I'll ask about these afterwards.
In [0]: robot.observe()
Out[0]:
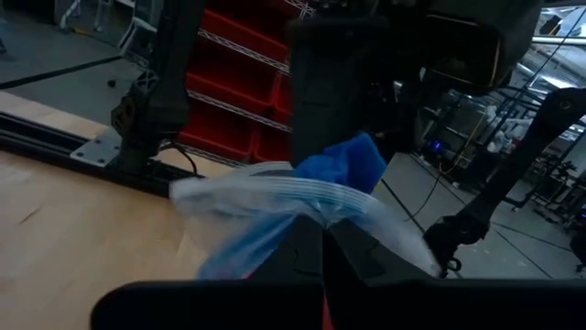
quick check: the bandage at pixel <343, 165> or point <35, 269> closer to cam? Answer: the bandage at pixel <343, 165>
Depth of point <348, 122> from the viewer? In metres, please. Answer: about 0.17 m
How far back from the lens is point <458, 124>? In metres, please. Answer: about 4.15 m
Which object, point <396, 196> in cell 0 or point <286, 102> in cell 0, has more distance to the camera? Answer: point <396, 196> in cell 0
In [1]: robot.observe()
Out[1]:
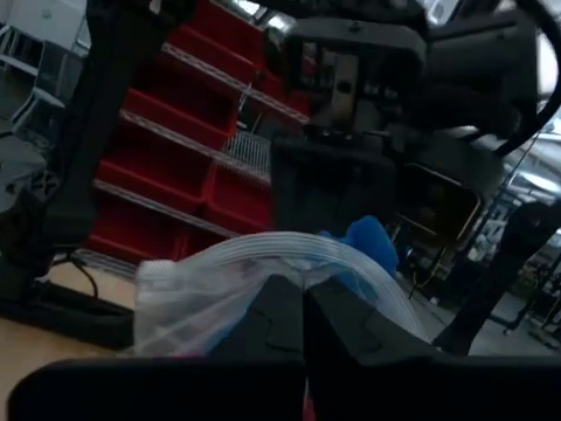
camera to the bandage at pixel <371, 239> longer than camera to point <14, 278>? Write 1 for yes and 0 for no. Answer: 0
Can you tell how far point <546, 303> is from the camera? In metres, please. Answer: about 4.68 m
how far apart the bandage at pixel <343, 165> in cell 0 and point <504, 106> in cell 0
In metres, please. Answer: about 4.91 m
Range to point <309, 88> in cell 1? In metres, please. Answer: about 0.18 m
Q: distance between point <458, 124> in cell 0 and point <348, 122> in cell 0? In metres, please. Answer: about 4.62 m
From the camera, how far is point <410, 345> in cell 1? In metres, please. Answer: about 0.06 m
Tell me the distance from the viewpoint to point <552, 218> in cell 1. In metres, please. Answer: about 0.52 m
